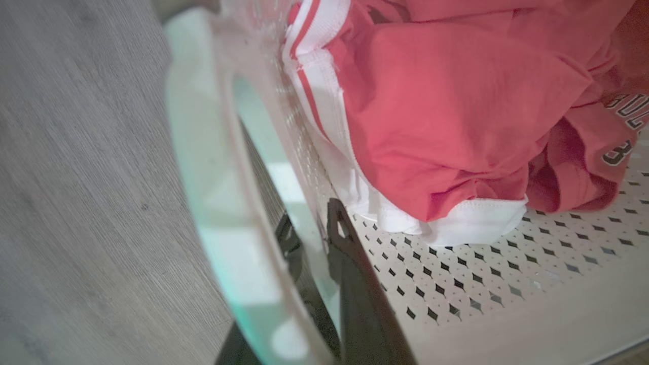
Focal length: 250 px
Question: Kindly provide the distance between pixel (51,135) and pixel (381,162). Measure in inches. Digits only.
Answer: 18.2

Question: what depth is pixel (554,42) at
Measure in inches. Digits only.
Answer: 5.5

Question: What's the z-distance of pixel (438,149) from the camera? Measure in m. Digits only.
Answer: 0.146

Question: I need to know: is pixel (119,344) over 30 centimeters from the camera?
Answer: yep

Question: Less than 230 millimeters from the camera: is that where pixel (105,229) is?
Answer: nope

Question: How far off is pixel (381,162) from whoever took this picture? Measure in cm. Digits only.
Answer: 14.4

